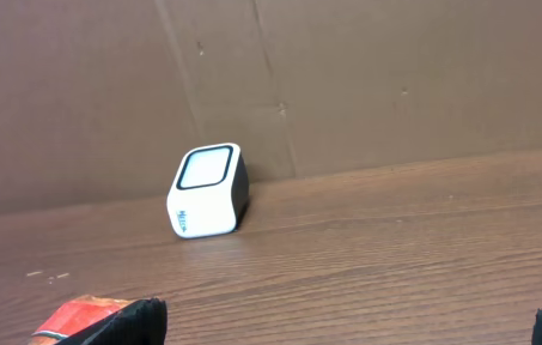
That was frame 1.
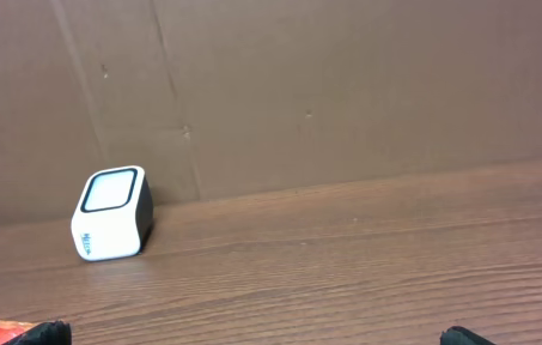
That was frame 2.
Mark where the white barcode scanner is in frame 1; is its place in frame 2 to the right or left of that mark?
Left.
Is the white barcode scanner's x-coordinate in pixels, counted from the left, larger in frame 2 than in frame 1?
No.
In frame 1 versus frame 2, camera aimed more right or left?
Left.
